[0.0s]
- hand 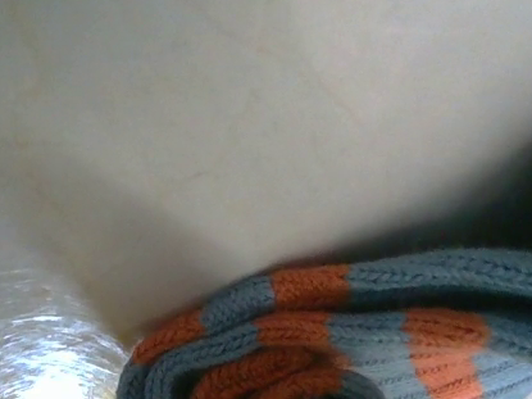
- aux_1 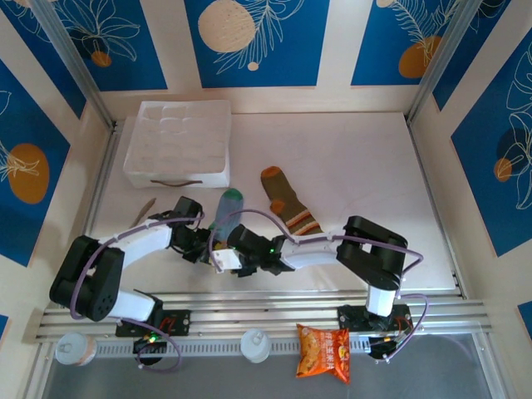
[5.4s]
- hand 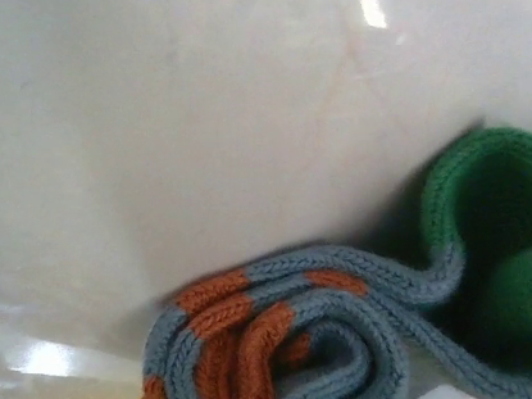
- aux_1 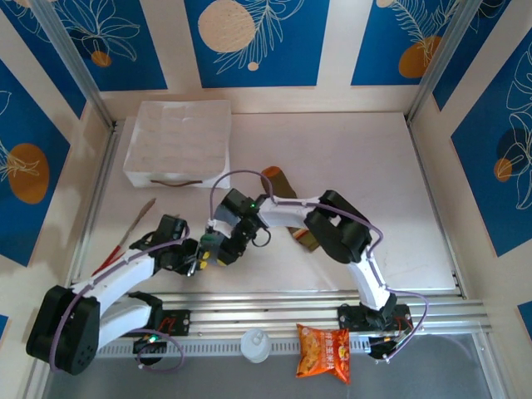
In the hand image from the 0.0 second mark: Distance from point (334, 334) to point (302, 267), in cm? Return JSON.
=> {"result_cm": 1.0}
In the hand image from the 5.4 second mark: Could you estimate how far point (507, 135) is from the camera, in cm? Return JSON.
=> {"result_cm": 7.9}
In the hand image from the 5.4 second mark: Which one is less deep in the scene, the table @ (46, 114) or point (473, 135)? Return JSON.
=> {"result": "table @ (46, 114)"}
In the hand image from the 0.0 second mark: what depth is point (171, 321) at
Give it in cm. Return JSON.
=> {"result_cm": 7.1}
